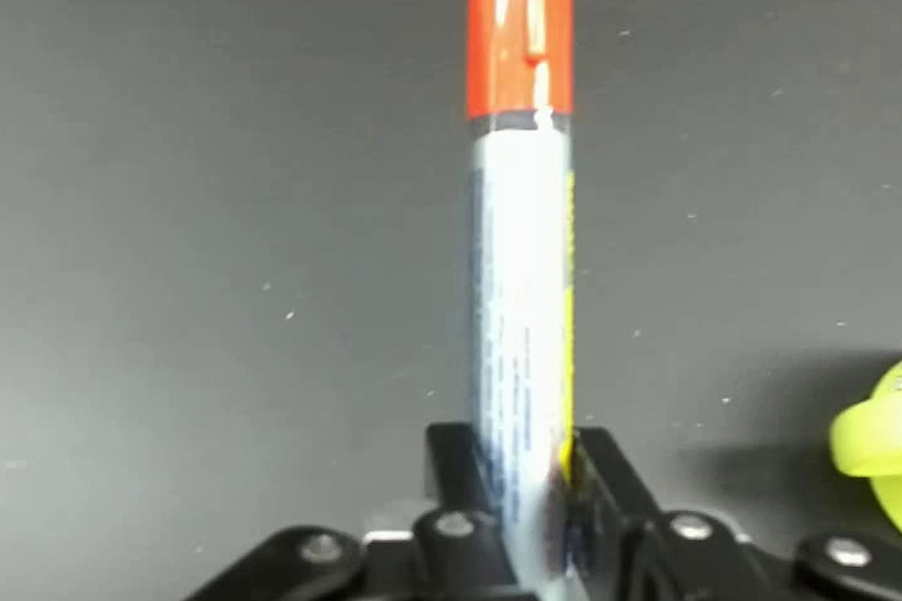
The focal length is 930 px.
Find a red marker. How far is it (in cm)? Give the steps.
Pixel: (518, 20)
Endpoints: (472, 270), (570, 269)
Apparent size = sqrt((570 - 472)^2 + (270 - 269)^2) = 98 px
True size: about 1.7 cm
Distance = focal length * true size / apparent size = 930 * 1.7 / 98 = 16.1 cm
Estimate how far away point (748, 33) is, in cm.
37.9
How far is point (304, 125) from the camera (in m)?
0.34
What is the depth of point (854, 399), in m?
0.34
